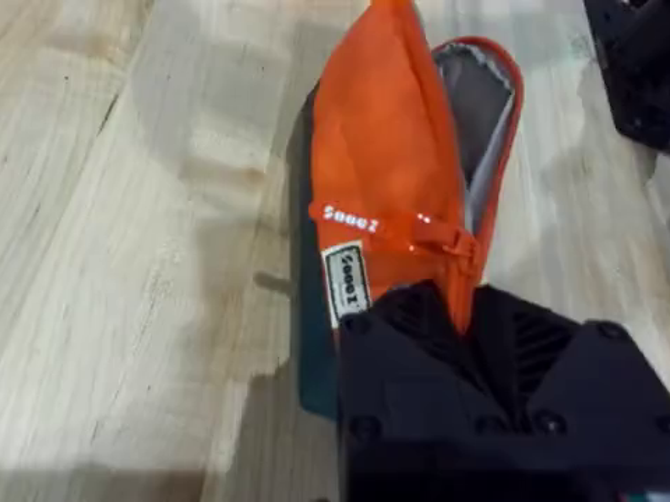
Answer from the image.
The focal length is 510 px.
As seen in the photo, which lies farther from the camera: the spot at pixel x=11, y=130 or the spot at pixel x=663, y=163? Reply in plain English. The spot at pixel x=663, y=163 is the more distant one.
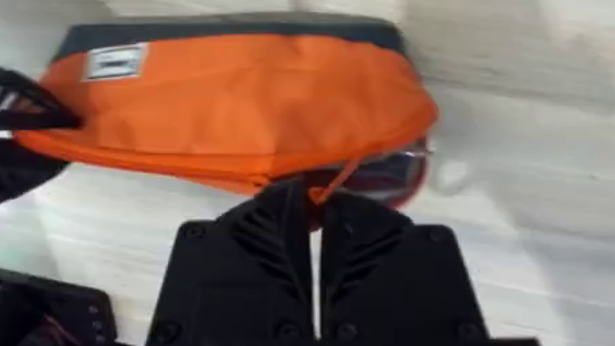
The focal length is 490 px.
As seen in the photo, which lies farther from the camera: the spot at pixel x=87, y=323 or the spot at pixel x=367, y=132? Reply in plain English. The spot at pixel x=87, y=323 is the more distant one.
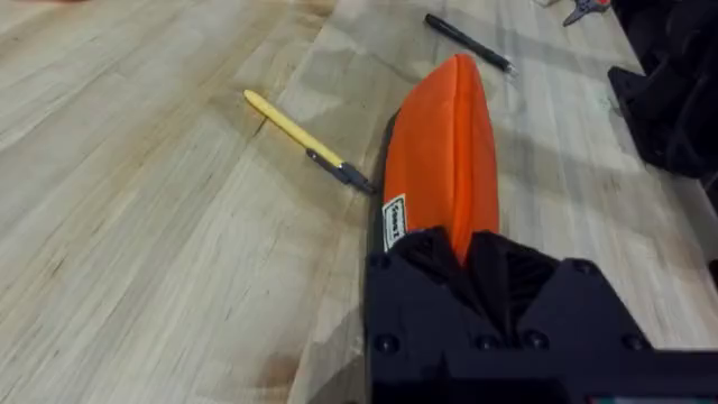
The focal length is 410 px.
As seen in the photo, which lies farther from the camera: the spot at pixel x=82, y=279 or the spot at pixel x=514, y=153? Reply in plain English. The spot at pixel x=514, y=153 is the more distant one.
